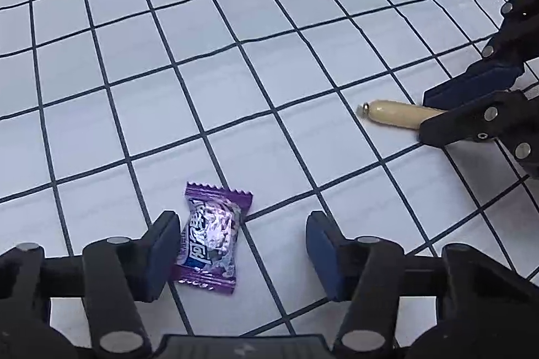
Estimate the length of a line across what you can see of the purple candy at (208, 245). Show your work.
True span ≈ 4.2 cm
Edges: (200, 288), (220, 188)
Apparent span = √((220 − 200)² + (288 − 188)²) = 102 px
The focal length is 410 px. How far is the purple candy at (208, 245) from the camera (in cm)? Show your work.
Distance from the camera = focal length × true span / apparent span = 410 × 4.2 / 102 = 16.9 cm
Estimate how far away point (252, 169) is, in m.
0.185
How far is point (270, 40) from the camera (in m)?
0.227
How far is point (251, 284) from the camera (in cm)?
15.8
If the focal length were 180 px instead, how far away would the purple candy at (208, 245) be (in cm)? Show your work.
Distance from the camera = focal length × true span / apparent span = 180 × 4.2 / 102 = 7.4 cm
